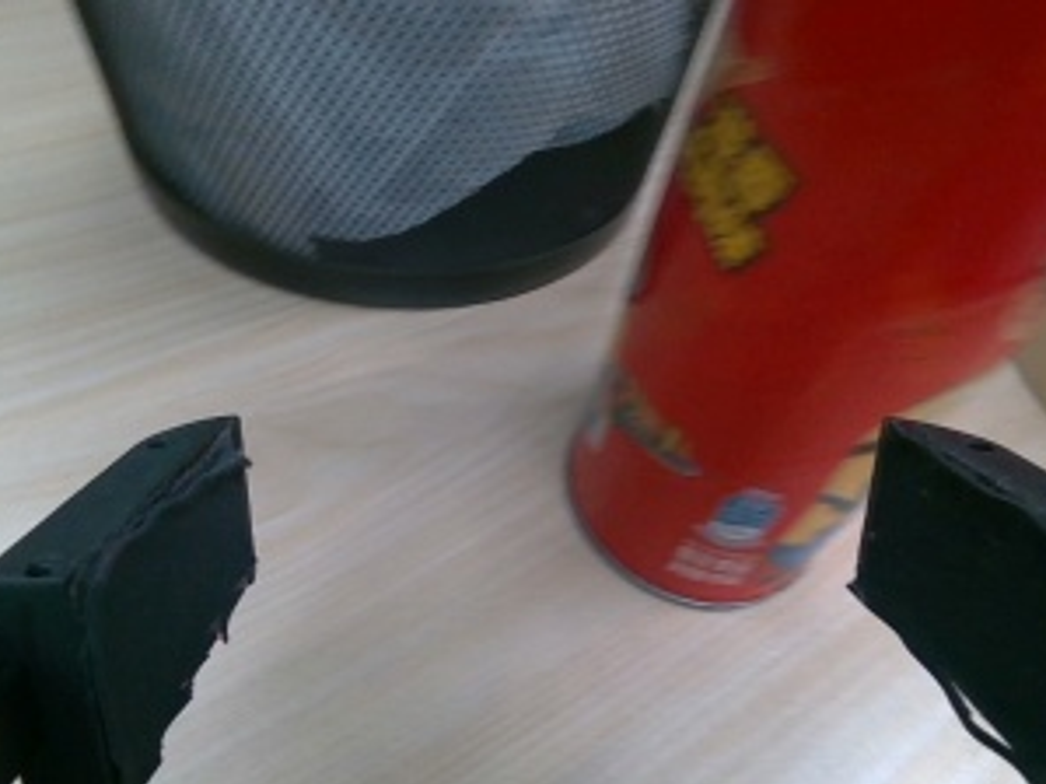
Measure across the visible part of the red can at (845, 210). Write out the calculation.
Actual size ~ 6.1 cm
Opposite edges: (714, 87), (1002, 357)
Size in the image = sqrt((1002 - 714)**2 + (357 - 87)**2) = 395 px
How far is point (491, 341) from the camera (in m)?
0.23
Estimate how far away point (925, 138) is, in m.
0.09
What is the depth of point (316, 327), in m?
0.23
